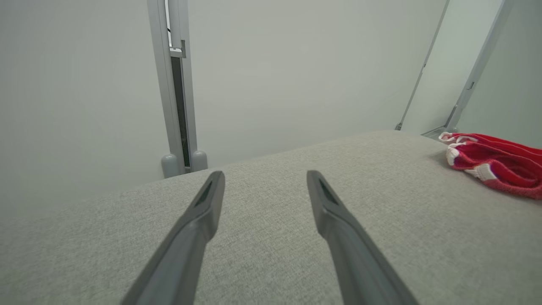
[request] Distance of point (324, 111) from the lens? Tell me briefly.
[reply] Point (324, 111) appears at a camera distance of 76.8 cm.
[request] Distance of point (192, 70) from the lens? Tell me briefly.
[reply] Point (192, 70) appears at a camera distance of 47.2 cm.
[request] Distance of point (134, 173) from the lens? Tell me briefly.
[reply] Point (134, 173) appears at a camera distance of 51.5 cm.
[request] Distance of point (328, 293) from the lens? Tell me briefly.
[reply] Point (328, 293) appears at a camera distance of 13.8 cm.
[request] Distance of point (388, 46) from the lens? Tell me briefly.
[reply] Point (388, 46) appears at a camera distance of 77.6 cm.
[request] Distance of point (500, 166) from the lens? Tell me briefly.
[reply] Point (500, 166) appears at a camera distance of 27.1 cm.
